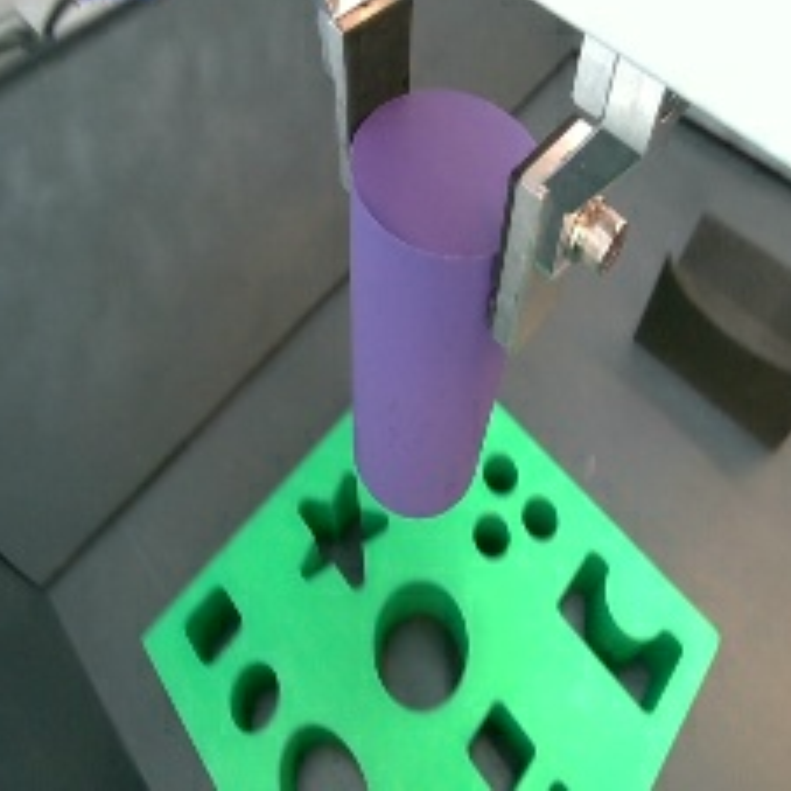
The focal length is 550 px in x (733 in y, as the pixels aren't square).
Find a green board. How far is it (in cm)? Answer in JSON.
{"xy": [635, 722], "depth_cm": 28.3}
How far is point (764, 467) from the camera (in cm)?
39.9
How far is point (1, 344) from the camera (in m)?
0.346
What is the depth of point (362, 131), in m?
0.145
